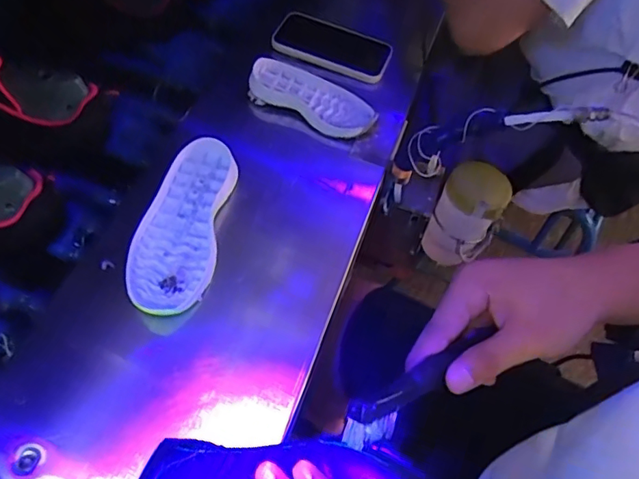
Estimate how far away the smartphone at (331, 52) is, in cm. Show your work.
Edge pixels: (277, 27), (386, 66)
Physical size across the view ≈ 15.3 cm
Size in the image = √((386 − 277)² + (66 − 27)²) = 116 px
Focal length ≈ 520 px
Depth = focal length × physical size ÷ size in the image = 520 × 15.3 ÷ 116 = 68.6 cm
